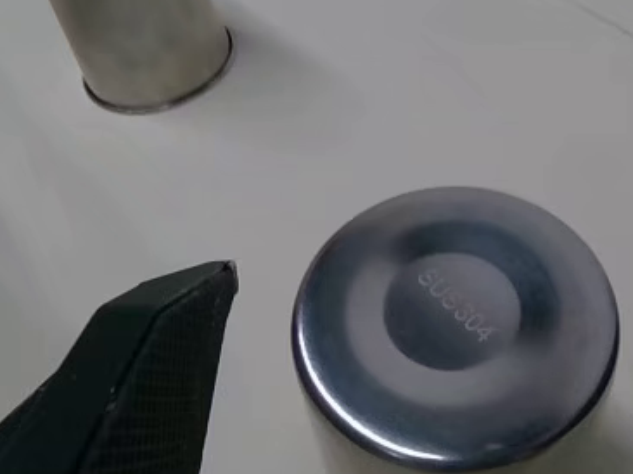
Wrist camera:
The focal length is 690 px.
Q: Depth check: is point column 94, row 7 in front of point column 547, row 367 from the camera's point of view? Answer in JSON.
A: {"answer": false}
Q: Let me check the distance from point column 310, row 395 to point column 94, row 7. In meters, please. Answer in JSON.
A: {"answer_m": 0.184}
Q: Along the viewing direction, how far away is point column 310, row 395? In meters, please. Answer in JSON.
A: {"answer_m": 0.101}
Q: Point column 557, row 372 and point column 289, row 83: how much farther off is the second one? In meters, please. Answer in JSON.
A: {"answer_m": 0.167}
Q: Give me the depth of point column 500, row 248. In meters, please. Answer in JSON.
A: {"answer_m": 0.105}
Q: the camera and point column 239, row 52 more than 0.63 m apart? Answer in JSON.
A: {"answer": false}
